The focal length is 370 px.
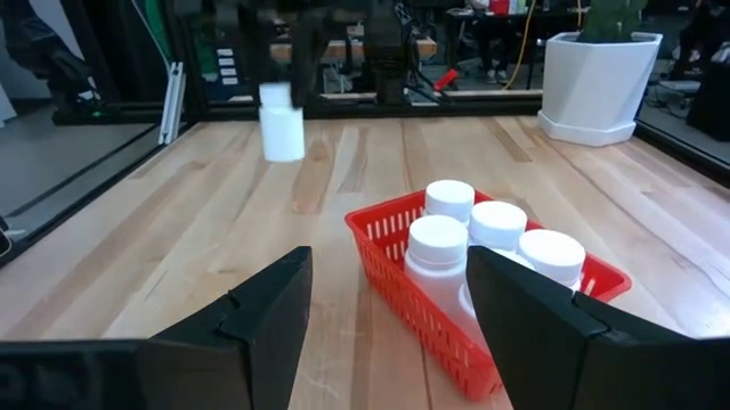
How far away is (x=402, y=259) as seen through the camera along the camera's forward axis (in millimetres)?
308

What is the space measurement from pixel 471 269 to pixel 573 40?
0.567 meters

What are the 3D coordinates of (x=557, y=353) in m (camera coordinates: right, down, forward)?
(0.035, 0.028, 0.067)

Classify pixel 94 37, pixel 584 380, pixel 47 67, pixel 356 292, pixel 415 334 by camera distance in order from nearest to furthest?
pixel 584 380 < pixel 415 334 < pixel 356 292 < pixel 47 67 < pixel 94 37

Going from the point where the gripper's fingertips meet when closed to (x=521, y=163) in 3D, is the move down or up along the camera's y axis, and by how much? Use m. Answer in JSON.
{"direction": "up", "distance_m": 0.070}

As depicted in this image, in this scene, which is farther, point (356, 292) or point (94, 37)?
point (94, 37)

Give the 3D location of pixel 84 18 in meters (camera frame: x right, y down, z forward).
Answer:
(-2.398, -1.590, 3.173)

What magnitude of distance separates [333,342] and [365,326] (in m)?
0.025

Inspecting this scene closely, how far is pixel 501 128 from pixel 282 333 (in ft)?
1.979

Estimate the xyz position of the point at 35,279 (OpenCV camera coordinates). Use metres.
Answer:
(-0.277, 0.065, 0.312)

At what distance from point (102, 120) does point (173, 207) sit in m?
0.432

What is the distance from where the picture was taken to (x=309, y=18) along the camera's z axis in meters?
0.309

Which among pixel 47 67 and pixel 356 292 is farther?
pixel 47 67

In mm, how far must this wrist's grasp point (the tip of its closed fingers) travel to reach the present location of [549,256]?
133

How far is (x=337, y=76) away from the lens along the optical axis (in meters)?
1.573

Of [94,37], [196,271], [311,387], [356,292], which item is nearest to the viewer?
[311,387]

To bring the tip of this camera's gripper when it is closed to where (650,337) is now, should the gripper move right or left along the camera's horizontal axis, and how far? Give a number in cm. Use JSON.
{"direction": "right", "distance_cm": 3.5}

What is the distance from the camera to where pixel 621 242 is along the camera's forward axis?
333 millimetres

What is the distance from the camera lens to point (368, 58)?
636 millimetres

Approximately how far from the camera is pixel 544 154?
0.507 meters

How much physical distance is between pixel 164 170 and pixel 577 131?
1.898 feet

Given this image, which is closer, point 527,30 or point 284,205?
point 284,205

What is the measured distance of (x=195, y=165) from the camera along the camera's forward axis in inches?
20.20

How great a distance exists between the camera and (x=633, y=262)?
308 mm

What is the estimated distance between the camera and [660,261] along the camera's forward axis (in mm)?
308

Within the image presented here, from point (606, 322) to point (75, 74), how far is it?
860mm

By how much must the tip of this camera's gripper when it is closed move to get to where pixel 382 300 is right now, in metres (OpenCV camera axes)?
(0.004, 0.055, 0.171)
